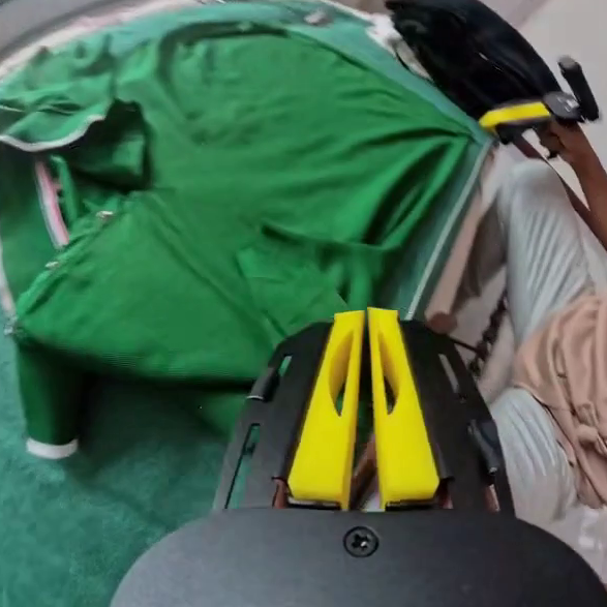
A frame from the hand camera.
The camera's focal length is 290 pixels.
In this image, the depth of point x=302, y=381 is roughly 9 cm.
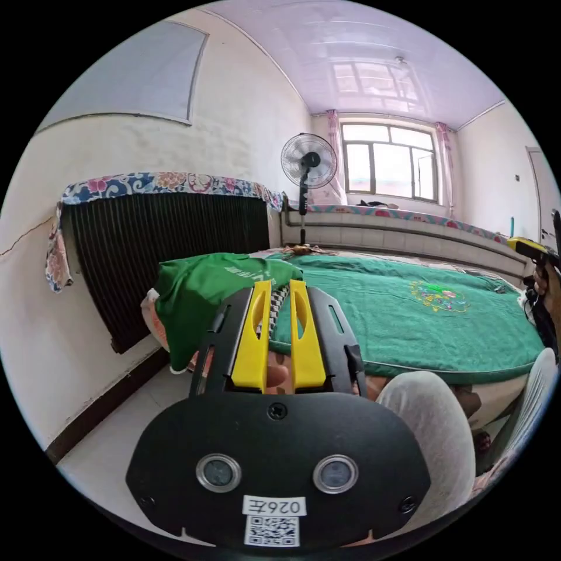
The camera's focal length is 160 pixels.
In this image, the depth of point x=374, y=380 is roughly 28 cm.
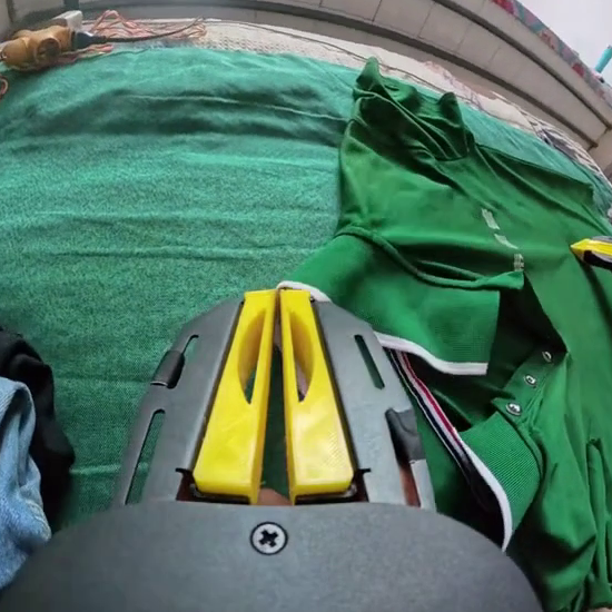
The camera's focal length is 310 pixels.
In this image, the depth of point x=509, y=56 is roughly 115 cm.
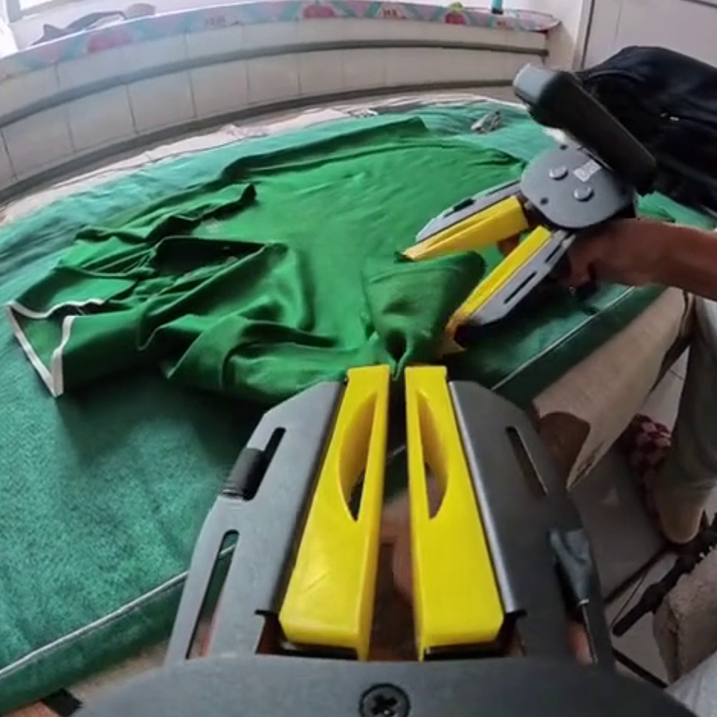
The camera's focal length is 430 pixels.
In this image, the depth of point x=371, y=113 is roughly 109 cm.
